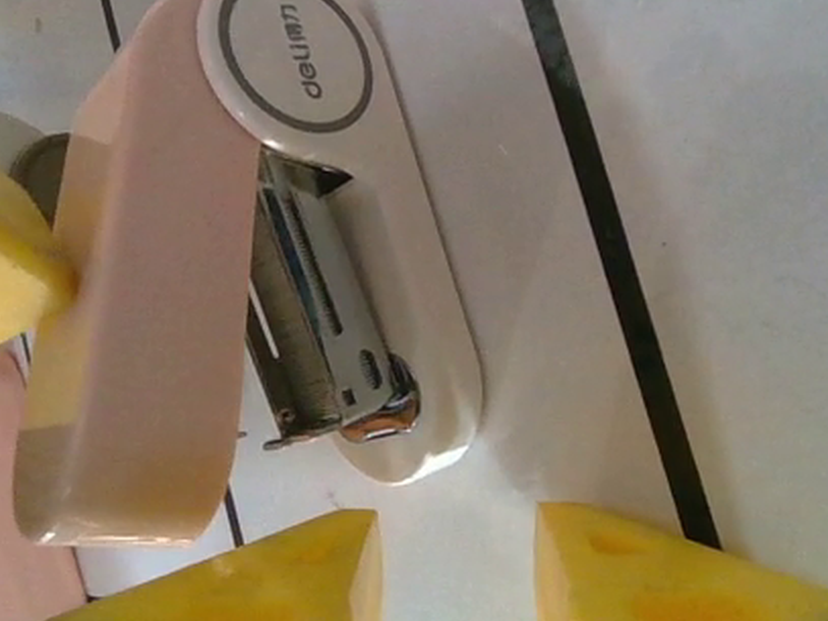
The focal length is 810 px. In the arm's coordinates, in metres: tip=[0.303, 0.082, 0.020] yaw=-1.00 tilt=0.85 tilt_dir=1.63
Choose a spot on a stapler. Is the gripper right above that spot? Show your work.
Stapler: at (178, 265)
Where the gripper would land: (515, 520)
Offset right in the image ≈ -0.010 m
Offset up in the image ≈ 0.034 m
Image right, in the arm's axes = (cos(yaw), sin(yaw)) = (cos(-1.00), sin(-1.00)) = (0.540, -0.841)
Image up, in the arm's axes = (-sin(yaw), cos(yaw)) = (0.841, 0.540)
Move = offset right × image right + offset up × image up = -0.010 × (0.540, -0.841) + 0.034 × (0.841, 0.540) = (0.023, 0.027) m
New position = tip + move = (0.303, 0.082) + (0.023, 0.027) = (0.326, 0.109) m
Distance to move = √(0.023² + 0.027²) = 0.035 m
Lined up (within 0.02 m)? 0.035 ≥ 0.02, so no
